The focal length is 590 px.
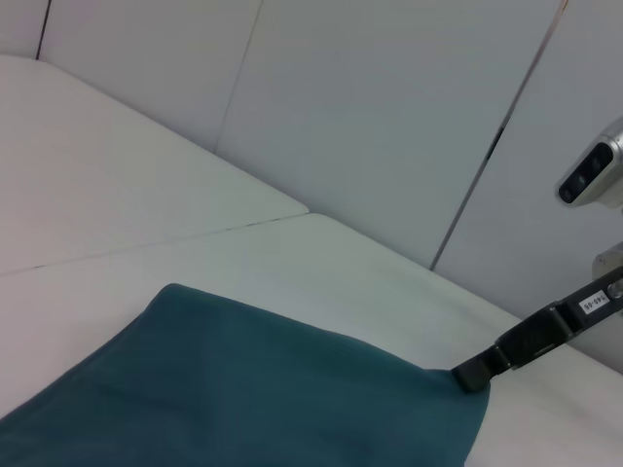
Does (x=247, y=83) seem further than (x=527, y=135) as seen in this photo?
Yes

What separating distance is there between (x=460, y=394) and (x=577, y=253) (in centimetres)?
32.7

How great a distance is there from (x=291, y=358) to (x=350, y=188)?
444mm

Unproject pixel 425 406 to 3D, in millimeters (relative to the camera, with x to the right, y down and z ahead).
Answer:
(92, 128, 452)

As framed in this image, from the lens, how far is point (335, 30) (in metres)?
0.819

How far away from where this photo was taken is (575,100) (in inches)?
27.70

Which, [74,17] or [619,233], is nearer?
[619,233]

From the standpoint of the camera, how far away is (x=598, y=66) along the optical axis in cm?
68.7

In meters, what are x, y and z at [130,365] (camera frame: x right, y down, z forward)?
(-0.108, 0.079, 0.369)

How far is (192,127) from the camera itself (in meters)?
0.946

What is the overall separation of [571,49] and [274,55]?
0.395m

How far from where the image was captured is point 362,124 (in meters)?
0.824

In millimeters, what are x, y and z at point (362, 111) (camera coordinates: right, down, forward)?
(80, -175, 821)

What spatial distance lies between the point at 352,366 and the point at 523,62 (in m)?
0.467

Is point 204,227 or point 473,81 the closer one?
point 204,227

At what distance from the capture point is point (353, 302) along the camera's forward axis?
2.002 feet

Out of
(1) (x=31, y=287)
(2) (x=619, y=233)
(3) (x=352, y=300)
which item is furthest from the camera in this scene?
(2) (x=619, y=233)

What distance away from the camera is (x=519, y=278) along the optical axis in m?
0.766

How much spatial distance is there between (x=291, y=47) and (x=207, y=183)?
238 mm

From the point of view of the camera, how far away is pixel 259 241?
2.175 feet

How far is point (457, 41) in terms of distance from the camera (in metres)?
0.752

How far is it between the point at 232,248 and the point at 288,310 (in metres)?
0.115

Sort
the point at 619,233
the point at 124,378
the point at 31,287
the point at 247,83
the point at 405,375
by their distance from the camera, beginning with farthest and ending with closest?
the point at 247,83 → the point at 619,233 → the point at 405,375 → the point at 31,287 → the point at 124,378
